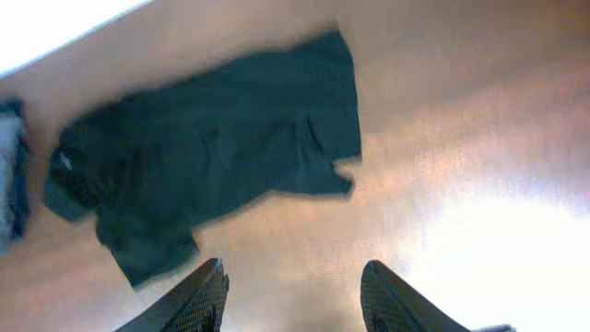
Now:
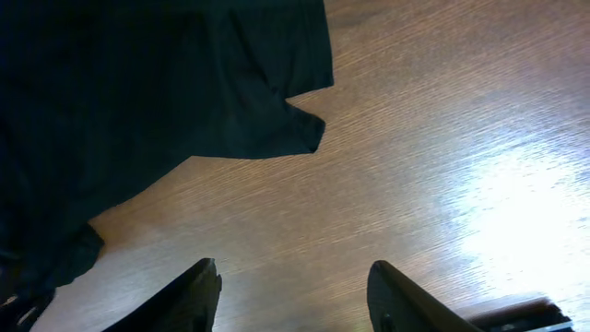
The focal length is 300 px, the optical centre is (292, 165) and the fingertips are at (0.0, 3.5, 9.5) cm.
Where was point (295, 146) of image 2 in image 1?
[335, 189]
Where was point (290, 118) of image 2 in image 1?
[334, 171]
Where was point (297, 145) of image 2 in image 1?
[337, 189]
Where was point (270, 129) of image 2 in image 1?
[321, 177]
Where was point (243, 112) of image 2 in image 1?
[307, 166]
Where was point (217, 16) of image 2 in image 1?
[299, 117]
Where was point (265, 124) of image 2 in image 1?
[319, 174]
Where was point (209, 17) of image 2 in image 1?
[295, 118]
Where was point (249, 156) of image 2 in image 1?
[307, 191]
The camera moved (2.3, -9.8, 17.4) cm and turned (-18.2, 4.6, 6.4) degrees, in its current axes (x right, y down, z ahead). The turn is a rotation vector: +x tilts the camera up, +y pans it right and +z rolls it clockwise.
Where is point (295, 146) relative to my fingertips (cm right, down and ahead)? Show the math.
Match in image 1: (335, 189)
Lens distortion: small
Corrected for the turn = (335, 189) rotated by (18.2, -4.6, -6.4) degrees = (308, 89)
Disparity in y = 89 - 146 = -57 px
Pixels from centre = 89 - 165 = -76 px
Depth = (focal length * move down - pixels from centre * move ahead) / disparity = (300 * (-9.8) - (-76) * 17.4) / (-57) = (-2940 - (-1322.4)) / (-57) = -1617.6 / (-57) = 28.4 cm
Right of the camera = (x - centre x) * depth / focal length = (295 - 292) * 28.4 / 300 = 0.3 cm
Down from the camera = (y - centre y) * depth / focal length = (146 - 165) * 28.4 / 300 = -1.8 cm
Offset = (right, down, depth) - fingertips = (0.3, -1.8, 28.4) - (0.0, 3.5, 9.5) = (0.3, -5.3, 18.9) cm
If I closed now, would that point be between the fingertips? no
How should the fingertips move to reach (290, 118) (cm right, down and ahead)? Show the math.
Match in image 1: (334, 171)
Lens distortion: small
Corrected for the turn = (334, 171) rotated by (18.2, -4.6, -6.4) degrees = (306, 70)
Disparity in y = 70 - 118 = -48 px
Pixels from centre = 70 - 165 = -95 px
Depth = (focal length * move down - pixels from centre * move ahead) / disparity = (300 * (-9.8) - (-95) * 17.4) / (-48) = (-2940 - (-1653)) / (-48) = -1287 / (-48) = 26.8 cm
Right of the camera = (x - centre x) * depth / focal length = (290 - 292) * 26.8 / 300 = -0.2 cm
Down from the camera = (y - centre y) * depth / focal length = (118 - 165) * 26.8 / 300 = -4.2 cm
Offset = (right, down, depth) - fingertips = (-0.2, -4.2, 26.8) - (0.0, 3.5, 9.5) = (-0.2, -7.7, 17.3) cm
If I closed now, would that point be between the fingertips? no
